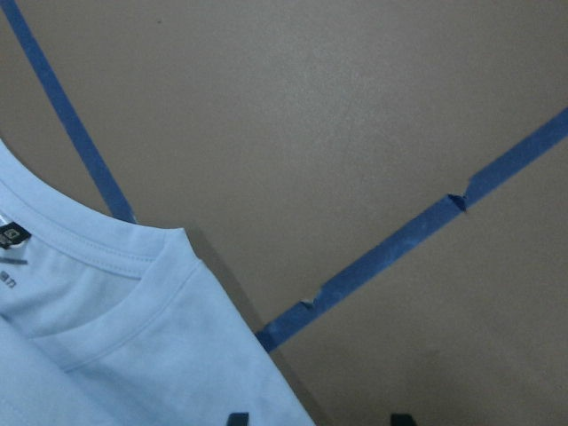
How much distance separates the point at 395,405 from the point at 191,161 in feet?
0.47

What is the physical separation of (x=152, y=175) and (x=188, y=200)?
2.6 centimetres

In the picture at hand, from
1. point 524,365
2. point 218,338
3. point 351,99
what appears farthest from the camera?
point 351,99

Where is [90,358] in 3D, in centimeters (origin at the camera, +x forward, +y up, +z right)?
(18.7, -6.7, -8.9)

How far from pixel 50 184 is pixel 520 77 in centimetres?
24.2

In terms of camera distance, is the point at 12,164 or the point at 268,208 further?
the point at 12,164

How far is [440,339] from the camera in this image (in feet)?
0.53

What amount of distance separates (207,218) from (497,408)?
14.3 centimetres

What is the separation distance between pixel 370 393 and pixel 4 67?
28.1 centimetres

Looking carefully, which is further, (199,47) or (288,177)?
(199,47)

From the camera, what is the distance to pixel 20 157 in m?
0.23

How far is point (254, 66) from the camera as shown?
220mm

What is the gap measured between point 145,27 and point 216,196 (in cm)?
12.2

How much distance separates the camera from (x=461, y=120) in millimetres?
186

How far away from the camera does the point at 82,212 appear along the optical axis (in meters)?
0.21

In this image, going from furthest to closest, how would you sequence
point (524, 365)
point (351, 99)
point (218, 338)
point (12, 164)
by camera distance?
point (12, 164) → point (351, 99) → point (218, 338) → point (524, 365)

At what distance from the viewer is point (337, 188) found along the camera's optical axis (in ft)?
0.62

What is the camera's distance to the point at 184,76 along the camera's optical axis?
227mm

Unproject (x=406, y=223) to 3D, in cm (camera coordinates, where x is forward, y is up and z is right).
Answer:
(17.8, -0.5, 5.3)

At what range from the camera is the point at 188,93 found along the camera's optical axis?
8.76 inches

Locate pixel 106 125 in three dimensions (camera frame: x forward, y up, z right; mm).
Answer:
(227, 48, -99)

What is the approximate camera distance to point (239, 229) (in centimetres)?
19.3

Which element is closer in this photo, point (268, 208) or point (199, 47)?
point (268, 208)
